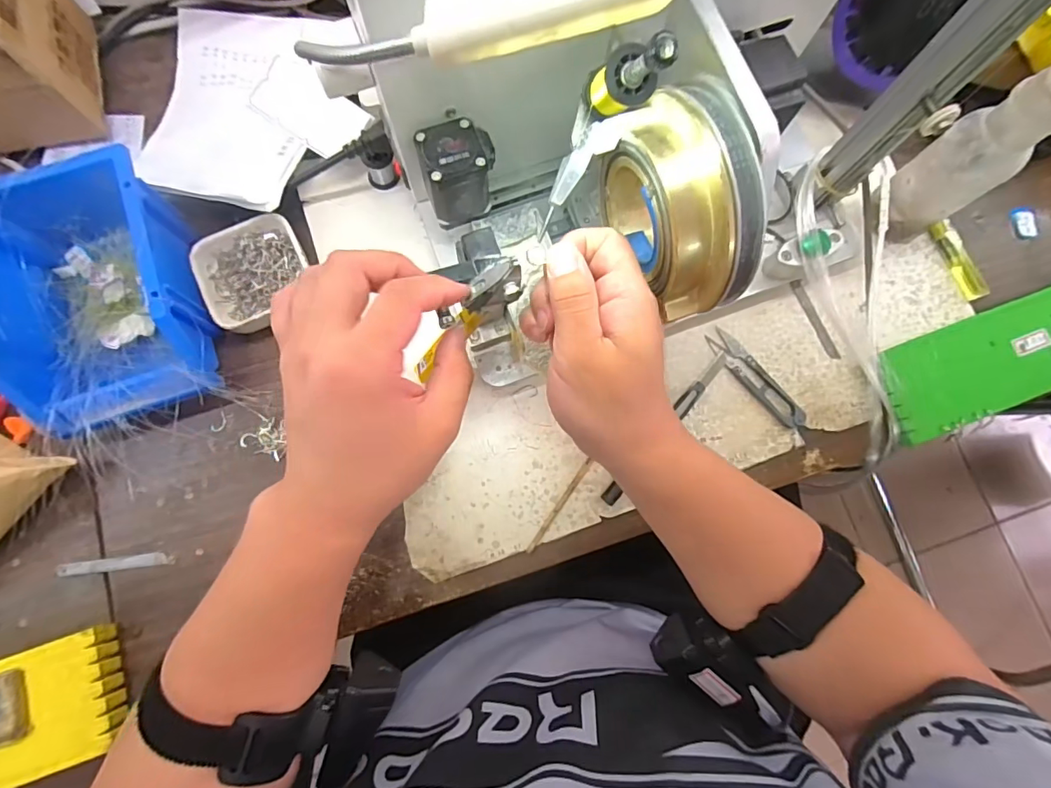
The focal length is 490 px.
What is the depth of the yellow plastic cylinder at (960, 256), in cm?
43.8
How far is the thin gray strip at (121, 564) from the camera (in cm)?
36.9
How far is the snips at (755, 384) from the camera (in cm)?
41.3
